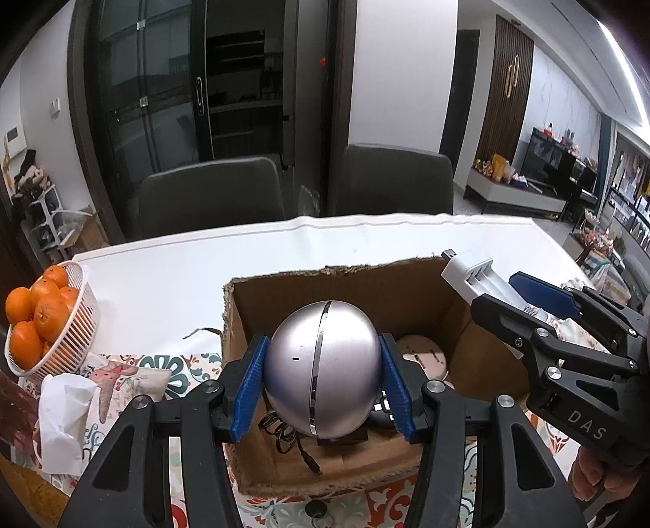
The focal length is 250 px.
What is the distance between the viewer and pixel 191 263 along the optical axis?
0.41 m

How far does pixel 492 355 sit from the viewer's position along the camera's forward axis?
19.4 cm

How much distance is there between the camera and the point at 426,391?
0.07 metres

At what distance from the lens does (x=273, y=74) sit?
229.0 centimetres

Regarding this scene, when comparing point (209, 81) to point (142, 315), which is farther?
point (209, 81)

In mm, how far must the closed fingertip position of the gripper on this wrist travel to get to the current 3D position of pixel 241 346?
77

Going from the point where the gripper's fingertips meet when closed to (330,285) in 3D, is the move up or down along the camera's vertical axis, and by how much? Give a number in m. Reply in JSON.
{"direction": "up", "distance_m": 0.028}

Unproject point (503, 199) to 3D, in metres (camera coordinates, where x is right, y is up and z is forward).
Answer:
(1.897, 0.805, 2.018)

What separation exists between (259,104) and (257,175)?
8.591ft

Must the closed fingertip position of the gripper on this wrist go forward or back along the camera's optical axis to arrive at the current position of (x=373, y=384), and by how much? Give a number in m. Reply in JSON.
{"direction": "back", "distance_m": 0.037}

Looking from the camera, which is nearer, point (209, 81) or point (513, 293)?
point (513, 293)

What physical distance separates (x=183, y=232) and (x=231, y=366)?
0.54 meters

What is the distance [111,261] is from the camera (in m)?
0.41

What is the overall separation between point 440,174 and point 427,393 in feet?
2.55

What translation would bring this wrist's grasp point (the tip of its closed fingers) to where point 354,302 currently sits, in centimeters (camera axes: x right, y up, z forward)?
(2.8, 1.2, 8.7)

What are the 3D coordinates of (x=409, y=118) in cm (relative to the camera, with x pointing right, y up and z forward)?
(47.6, 86.3, 110.9)

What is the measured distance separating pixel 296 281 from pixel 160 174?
53.1cm

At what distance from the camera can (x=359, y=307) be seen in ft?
0.74

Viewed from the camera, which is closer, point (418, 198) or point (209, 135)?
point (418, 198)

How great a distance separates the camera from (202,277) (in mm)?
388

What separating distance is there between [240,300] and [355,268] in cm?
9.3

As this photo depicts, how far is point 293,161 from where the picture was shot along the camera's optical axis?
56.77 inches

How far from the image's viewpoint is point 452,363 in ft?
0.86

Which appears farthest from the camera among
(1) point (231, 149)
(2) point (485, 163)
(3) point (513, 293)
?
(1) point (231, 149)

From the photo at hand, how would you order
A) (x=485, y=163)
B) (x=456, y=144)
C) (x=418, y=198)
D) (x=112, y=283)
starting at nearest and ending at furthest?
(x=112, y=283)
(x=418, y=198)
(x=485, y=163)
(x=456, y=144)

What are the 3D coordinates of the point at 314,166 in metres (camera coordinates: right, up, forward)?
(-0.050, 0.691, 1.465)

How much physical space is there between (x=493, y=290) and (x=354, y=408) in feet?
0.36
